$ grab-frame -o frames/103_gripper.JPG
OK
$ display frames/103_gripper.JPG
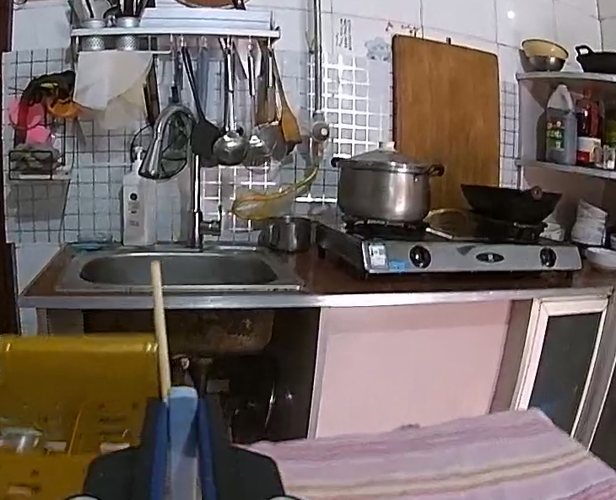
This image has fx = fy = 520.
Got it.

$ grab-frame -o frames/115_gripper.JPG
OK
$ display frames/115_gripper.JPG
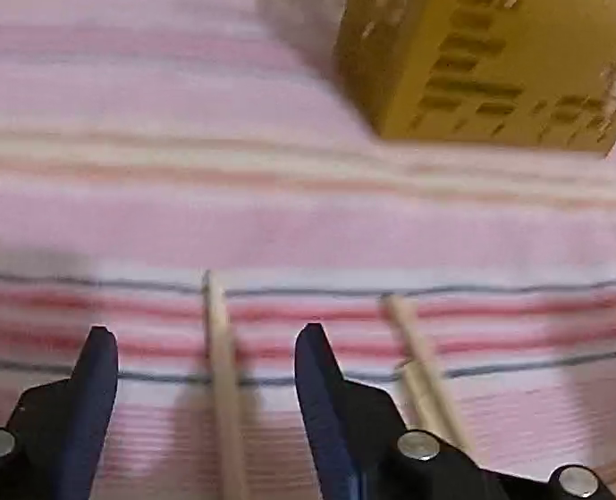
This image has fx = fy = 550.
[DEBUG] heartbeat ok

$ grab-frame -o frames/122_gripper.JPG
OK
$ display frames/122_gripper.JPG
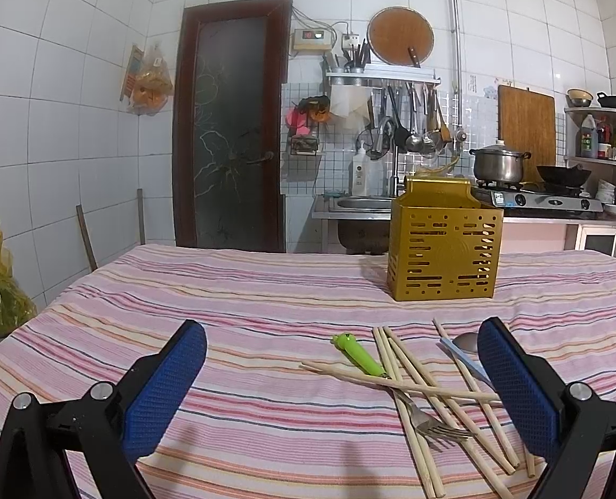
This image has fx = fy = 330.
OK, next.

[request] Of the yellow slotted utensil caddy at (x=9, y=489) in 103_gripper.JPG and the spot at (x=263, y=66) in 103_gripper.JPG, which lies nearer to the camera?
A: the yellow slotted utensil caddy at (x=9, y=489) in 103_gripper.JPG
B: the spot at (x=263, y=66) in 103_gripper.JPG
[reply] A
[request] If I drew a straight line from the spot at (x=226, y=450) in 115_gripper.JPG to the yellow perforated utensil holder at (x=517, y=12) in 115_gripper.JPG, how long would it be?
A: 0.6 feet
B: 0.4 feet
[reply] A
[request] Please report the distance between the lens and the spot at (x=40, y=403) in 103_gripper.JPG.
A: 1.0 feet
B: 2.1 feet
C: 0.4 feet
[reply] A
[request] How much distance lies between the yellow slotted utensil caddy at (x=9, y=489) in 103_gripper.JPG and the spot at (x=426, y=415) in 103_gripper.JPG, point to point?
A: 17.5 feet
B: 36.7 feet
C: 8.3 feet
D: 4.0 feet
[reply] D
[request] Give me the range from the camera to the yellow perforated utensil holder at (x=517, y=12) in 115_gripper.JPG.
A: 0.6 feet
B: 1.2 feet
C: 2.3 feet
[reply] A
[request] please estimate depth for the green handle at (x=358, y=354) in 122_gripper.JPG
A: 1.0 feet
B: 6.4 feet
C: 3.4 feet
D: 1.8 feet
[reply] A
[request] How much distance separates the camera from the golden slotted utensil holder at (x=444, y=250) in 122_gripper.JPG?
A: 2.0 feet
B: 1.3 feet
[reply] B
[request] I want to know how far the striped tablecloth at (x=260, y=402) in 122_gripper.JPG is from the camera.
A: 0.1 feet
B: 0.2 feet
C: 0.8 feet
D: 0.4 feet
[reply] C
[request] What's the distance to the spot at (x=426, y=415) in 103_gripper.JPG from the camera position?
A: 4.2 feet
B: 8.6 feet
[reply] A
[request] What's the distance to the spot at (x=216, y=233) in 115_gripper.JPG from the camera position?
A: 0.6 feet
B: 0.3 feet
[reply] A
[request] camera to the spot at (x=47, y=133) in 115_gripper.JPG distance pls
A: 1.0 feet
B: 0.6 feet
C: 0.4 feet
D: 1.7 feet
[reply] B
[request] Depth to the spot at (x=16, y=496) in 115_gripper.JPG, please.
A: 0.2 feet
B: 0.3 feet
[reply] A
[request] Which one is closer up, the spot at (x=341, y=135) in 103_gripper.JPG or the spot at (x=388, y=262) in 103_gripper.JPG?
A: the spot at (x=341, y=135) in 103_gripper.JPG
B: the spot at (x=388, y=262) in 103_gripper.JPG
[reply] B
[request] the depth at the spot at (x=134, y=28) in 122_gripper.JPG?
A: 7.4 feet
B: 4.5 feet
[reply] B
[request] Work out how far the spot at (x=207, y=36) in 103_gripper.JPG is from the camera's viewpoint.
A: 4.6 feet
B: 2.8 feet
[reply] A
